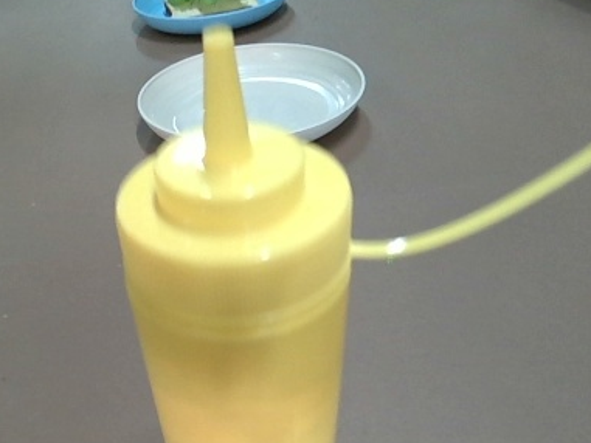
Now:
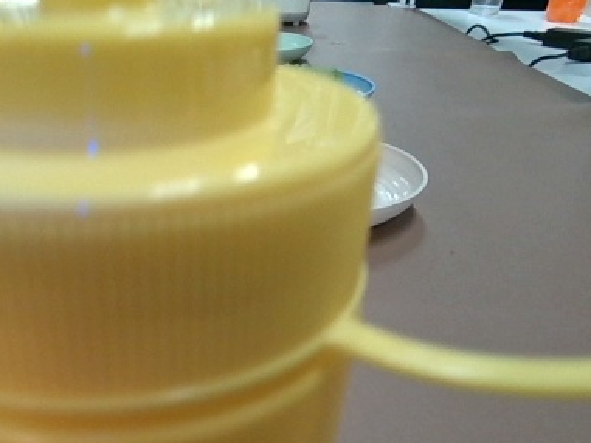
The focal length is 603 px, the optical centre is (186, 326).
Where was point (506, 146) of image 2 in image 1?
[419, 20]
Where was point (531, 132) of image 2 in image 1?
[438, 0]
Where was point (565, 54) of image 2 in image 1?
out of view
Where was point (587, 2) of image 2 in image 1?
out of view
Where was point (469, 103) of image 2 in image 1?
out of view
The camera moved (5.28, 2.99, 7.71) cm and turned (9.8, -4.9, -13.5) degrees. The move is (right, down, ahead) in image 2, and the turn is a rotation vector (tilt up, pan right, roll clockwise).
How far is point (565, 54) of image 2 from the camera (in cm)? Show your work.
Same point in image 1: out of view, so can't triangulate
Estimated depth ≈ 97.2 cm
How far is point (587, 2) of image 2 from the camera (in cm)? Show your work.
Same point in image 1: out of view, so can't triangulate
Estimated depth ≈ 129.7 cm
